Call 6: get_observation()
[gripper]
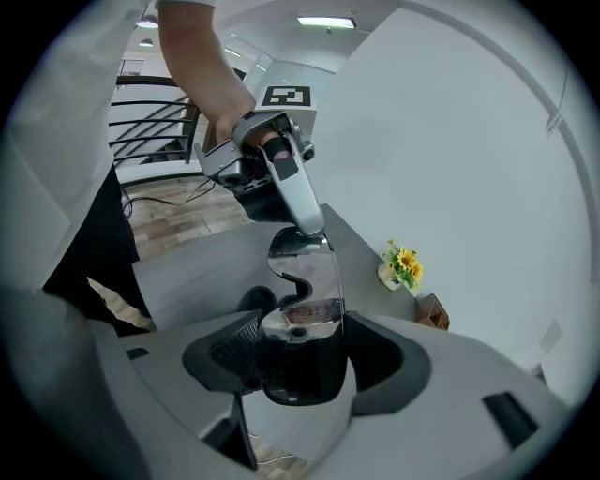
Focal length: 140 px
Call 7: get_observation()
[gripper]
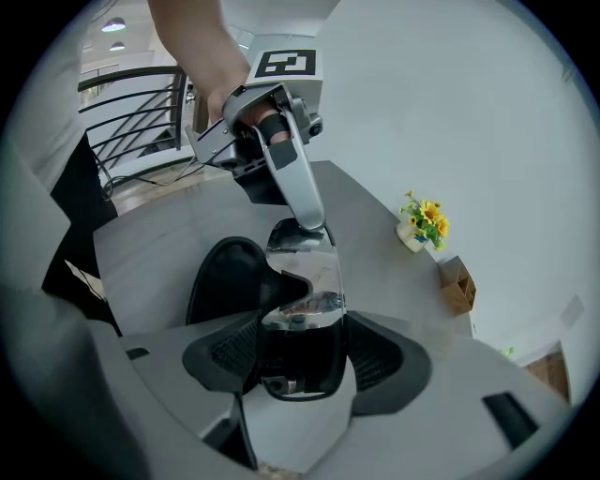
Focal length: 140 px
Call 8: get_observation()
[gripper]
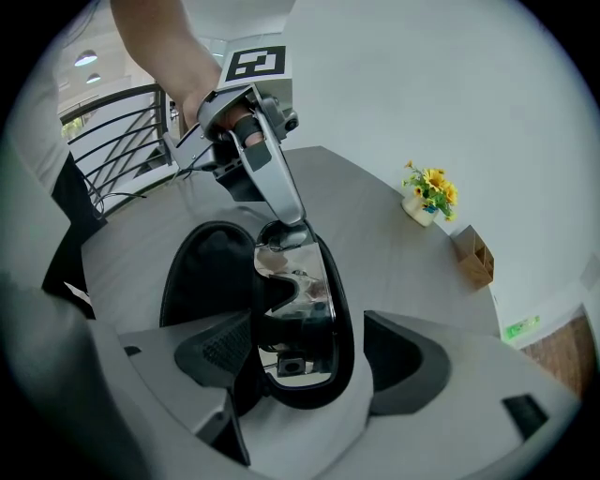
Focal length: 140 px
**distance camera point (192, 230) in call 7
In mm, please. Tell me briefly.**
About 174 millimeters.

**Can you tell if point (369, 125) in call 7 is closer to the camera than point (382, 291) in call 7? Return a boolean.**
False

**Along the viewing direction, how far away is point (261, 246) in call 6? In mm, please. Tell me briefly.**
Maybe 354 millimeters.

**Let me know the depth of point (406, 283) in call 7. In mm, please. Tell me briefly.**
That's 330 millimeters.

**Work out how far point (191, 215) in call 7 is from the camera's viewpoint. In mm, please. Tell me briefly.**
Its depth is about 186 millimeters.

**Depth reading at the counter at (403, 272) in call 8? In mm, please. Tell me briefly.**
I'd say 234 millimeters.

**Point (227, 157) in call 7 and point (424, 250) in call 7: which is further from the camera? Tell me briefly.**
The more distant is point (424, 250) in call 7.

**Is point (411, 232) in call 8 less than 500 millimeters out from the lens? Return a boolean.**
True

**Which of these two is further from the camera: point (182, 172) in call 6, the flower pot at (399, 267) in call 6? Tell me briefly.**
It's point (182, 172) in call 6.

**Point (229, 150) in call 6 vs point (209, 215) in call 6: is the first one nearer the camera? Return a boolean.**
True

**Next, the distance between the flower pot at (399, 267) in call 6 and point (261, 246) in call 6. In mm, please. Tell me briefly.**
I get 511 millimeters.

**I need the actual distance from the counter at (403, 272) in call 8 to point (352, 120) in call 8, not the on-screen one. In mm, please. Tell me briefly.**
They're about 602 millimeters apart.

